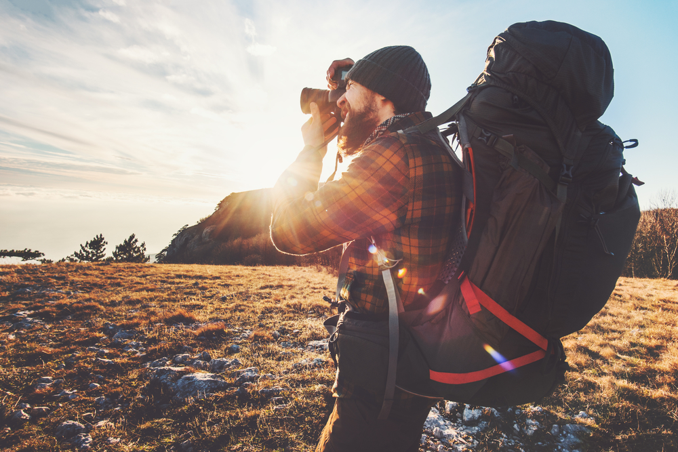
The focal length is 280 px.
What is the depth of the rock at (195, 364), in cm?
365.6
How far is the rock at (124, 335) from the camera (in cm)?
446.1
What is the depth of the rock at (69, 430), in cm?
251.6
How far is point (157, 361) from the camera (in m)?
3.641
